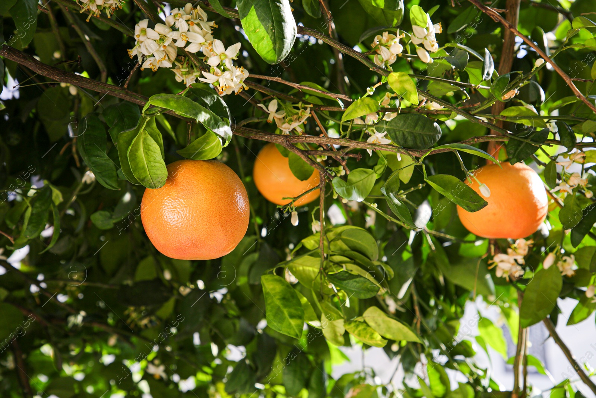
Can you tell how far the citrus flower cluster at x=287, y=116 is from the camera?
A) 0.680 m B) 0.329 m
A
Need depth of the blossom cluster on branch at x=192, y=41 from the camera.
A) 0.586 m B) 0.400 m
A
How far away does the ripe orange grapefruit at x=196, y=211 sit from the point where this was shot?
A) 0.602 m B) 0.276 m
A
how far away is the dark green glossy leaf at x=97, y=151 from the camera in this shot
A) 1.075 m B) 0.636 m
B
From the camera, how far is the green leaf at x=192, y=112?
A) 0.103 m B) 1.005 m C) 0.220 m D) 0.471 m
D
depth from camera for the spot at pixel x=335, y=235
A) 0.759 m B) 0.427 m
A
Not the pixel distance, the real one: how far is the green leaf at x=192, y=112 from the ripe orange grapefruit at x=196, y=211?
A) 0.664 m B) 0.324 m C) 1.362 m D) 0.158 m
D
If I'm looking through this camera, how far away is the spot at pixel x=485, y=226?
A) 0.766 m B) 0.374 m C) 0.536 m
A
